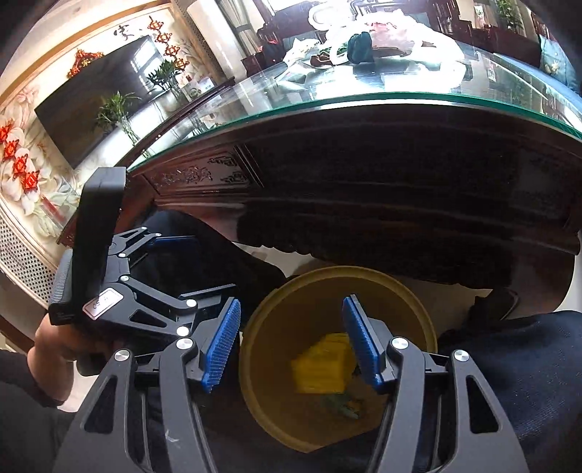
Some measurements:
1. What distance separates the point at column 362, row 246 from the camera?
316 millimetres
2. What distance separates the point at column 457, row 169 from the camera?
162 millimetres
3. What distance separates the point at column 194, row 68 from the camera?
1859 millimetres
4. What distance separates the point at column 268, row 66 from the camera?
1687 millimetres
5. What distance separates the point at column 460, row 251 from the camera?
224 millimetres
